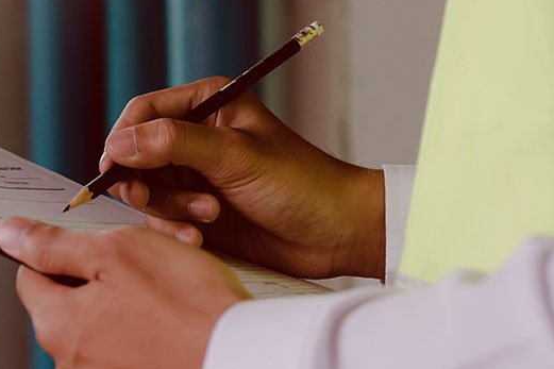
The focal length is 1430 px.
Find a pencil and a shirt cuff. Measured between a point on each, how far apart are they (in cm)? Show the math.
Pencil: at (206, 106), depth ≈ 82.6 cm
Shirt cuff: at (397, 213), depth ≈ 83.6 cm
Offset in the image plane ≈ 12.8 cm
Depth offset = 83.6 - 82.6 = 1.0 cm
Distance = √(offset in the image plane² + depth offset²) = √(12.8² + 1.0²) = 12.8 cm
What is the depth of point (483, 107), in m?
0.559
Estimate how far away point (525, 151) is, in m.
0.542
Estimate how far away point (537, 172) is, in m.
0.537
